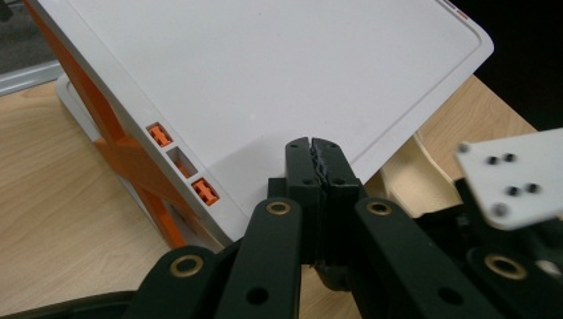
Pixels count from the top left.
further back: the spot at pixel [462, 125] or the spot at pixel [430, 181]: the spot at pixel [462, 125]
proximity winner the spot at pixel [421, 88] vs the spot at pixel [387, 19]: the spot at pixel [421, 88]
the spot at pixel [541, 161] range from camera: 13 cm
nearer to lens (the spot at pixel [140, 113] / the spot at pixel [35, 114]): the spot at pixel [140, 113]
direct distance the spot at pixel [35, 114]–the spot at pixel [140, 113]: 24 cm
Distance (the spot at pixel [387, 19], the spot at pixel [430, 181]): 24 cm
